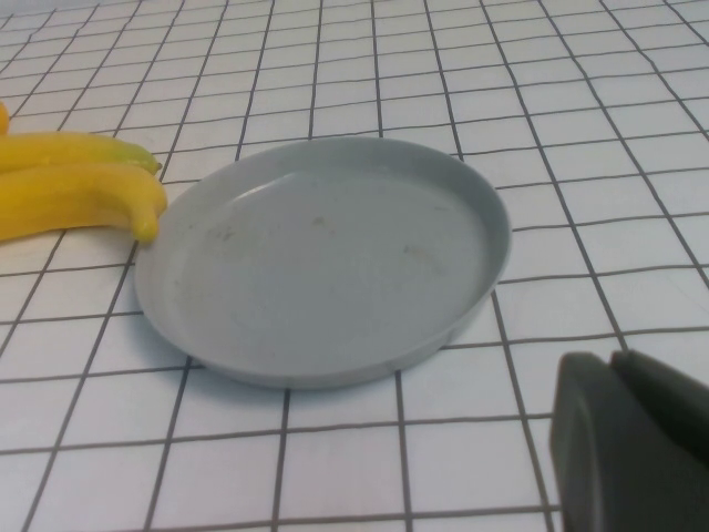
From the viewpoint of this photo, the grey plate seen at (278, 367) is 30.4 centimeters away.
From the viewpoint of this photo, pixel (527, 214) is 37.0 centimeters away.
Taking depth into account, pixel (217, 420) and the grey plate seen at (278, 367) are 3.5 centimeters apart.
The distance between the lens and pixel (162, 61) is 59.9 centimeters.
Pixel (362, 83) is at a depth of 51.5 centimeters.
